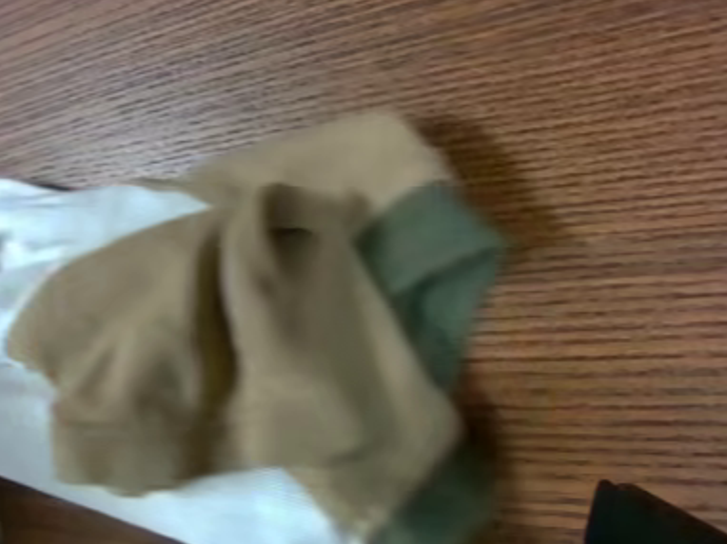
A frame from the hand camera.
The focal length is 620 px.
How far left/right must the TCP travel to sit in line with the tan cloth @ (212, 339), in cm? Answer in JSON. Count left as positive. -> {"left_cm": 2.1}
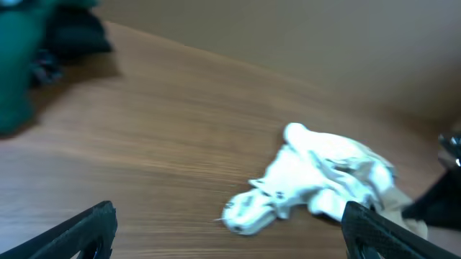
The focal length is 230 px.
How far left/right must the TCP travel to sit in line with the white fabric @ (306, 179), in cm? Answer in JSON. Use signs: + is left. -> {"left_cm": -9.7}
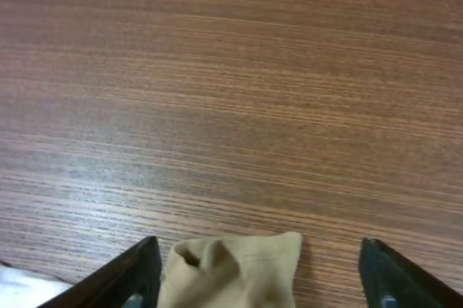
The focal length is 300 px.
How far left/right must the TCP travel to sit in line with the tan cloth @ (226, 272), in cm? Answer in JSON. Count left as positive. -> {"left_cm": 2.1}
